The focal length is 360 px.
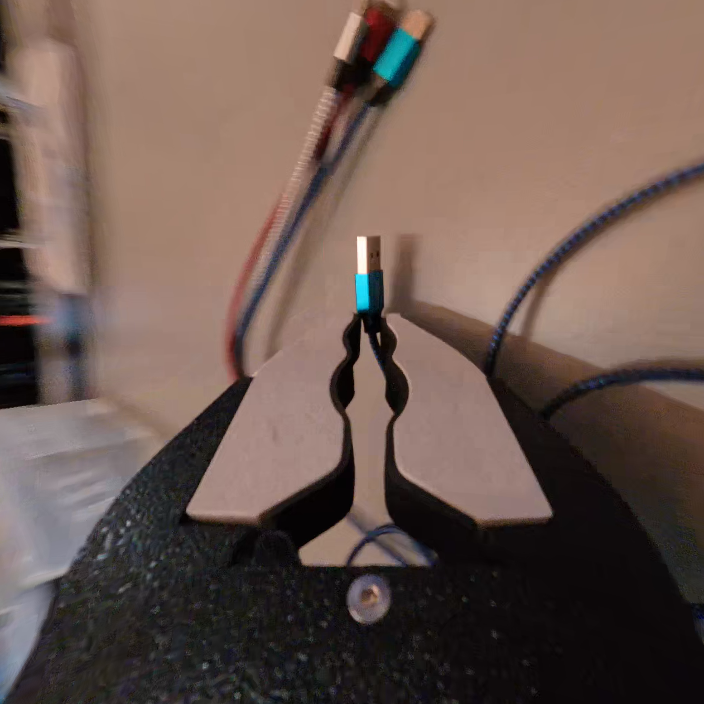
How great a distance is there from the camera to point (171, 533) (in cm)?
6.2

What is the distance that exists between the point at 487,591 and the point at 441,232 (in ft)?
0.364

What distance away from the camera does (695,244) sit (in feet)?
0.280

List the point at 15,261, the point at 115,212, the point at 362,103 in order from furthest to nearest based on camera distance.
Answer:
the point at 15,261
the point at 115,212
the point at 362,103

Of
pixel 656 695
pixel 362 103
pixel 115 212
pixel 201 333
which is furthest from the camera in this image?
pixel 115 212

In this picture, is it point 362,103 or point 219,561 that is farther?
point 362,103

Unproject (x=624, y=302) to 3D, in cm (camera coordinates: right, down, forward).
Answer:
(7.6, -1.4, 9.7)

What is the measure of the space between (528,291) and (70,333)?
0.503 m

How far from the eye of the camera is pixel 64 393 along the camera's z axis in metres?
0.495

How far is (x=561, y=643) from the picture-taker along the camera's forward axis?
4.4 centimetres

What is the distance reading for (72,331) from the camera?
1.424 feet

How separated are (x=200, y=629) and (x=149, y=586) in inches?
0.53

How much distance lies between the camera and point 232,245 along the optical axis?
0.214 meters

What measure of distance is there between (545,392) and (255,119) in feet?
0.605

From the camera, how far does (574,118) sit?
0.098m

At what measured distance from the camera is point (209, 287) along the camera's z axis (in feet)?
0.772

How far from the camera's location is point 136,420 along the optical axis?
13.66 inches

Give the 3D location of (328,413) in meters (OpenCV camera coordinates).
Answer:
(-0.005, 0.014, 0.084)

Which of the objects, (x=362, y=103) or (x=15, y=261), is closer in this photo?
(x=362, y=103)

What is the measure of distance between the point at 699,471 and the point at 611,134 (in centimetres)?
9.3

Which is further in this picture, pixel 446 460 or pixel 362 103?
pixel 362 103

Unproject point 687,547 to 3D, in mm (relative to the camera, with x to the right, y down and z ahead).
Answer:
(93, 54, 96)

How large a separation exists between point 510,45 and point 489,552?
0.135 meters
